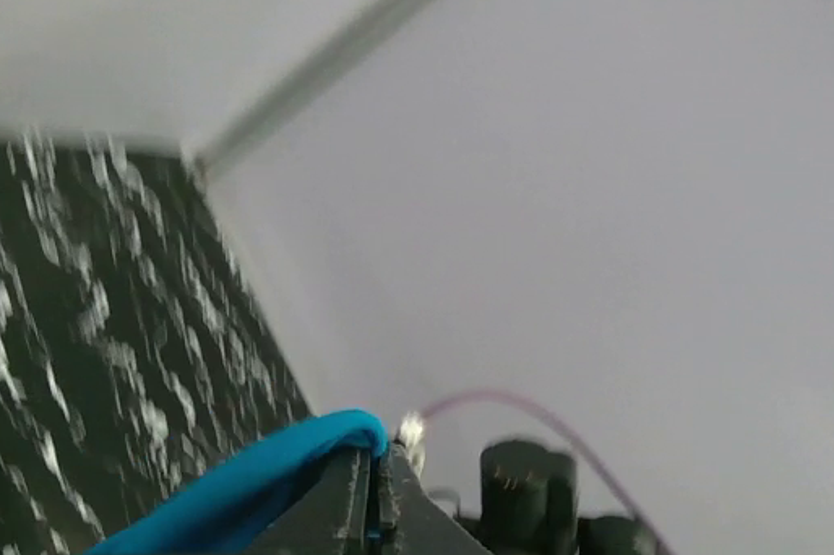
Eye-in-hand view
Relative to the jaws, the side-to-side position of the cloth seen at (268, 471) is 2.0 centimetres to the left.
